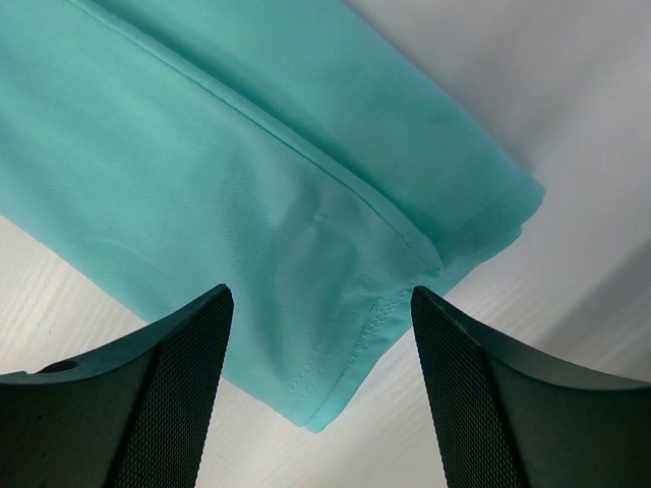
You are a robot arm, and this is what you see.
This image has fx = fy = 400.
[INFO] sensor-to-pixel <484, 78> distance: 0.15 m
[INFO] camera range to pixel <583, 236>: 0.16 m
[INFO] distance camera to pixel <214, 190>: 0.17 m
[INFO] distance between pixel <484, 78> and pixel <271, 204>: 0.09 m
